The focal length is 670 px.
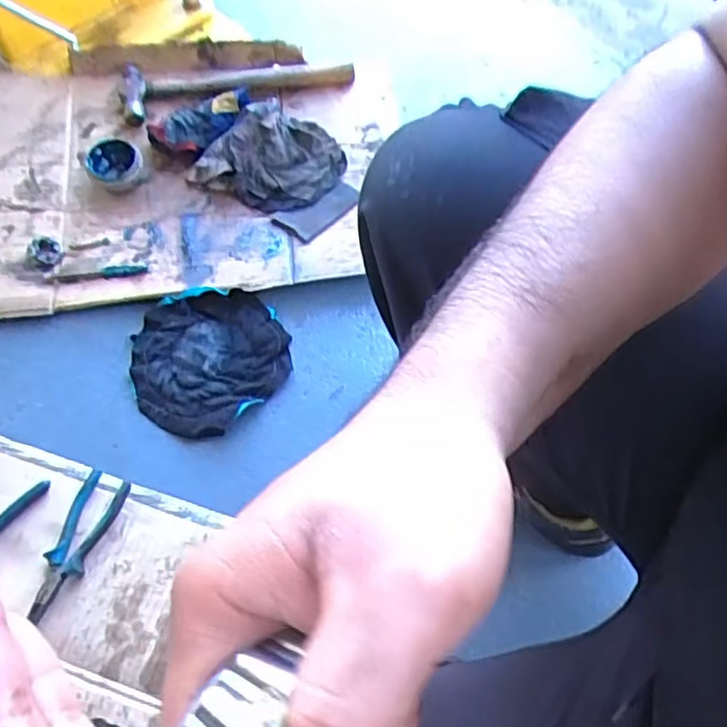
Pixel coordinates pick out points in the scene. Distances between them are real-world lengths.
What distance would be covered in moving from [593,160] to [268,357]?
610mm

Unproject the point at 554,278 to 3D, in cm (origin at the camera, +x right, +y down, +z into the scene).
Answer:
(6.3, -2.8, 22.1)

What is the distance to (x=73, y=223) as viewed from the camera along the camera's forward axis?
94.2 centimetres

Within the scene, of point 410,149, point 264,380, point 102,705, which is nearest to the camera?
point 410,149

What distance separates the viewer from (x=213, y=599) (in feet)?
0.513

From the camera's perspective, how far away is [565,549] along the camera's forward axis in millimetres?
735

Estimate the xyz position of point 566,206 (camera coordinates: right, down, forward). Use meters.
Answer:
(0.074, -0.057, 0.245)

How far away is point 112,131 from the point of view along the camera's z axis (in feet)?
3.318

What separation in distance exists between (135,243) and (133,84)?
28.0 cm

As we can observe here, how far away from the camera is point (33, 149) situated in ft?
3.285

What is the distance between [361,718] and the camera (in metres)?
0.129

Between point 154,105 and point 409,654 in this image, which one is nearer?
point 409,654

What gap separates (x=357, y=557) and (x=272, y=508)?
0.027 metres

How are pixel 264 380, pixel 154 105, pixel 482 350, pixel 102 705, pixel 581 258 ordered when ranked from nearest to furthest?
pixel 482 350 → pixel 581 258 → pixel 102 705 → pixel 264 380 → pixel 154 105

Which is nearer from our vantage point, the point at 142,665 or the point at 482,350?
the point at 482,350

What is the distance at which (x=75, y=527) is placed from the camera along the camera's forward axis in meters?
0.758

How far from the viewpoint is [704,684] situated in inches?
12.94

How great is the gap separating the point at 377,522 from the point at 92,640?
65.6cm

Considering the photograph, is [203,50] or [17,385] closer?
[17,385]

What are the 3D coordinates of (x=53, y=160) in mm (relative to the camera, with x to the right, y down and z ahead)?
(-457, -299, 992)

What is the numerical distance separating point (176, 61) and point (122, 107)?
0.416 ft

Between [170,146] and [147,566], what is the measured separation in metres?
0.585

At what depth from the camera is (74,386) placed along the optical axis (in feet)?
2.720
